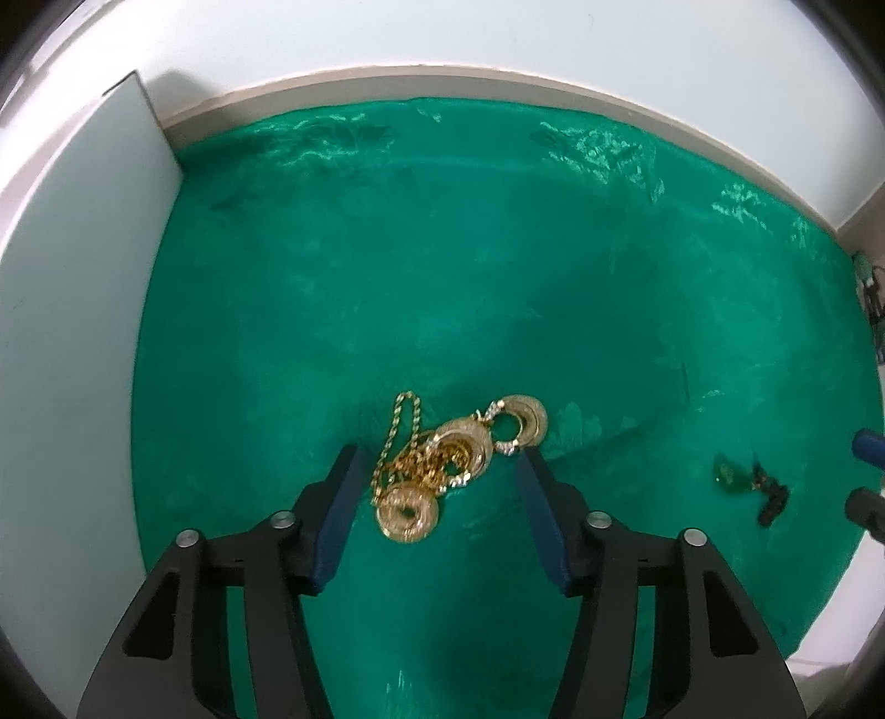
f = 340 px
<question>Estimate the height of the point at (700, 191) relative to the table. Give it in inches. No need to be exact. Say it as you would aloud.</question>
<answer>Zero inches.</answer>
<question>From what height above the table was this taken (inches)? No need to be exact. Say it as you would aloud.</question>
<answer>Five inches.</answer>
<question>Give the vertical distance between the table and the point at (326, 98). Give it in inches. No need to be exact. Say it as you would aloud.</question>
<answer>One inch.</answer>
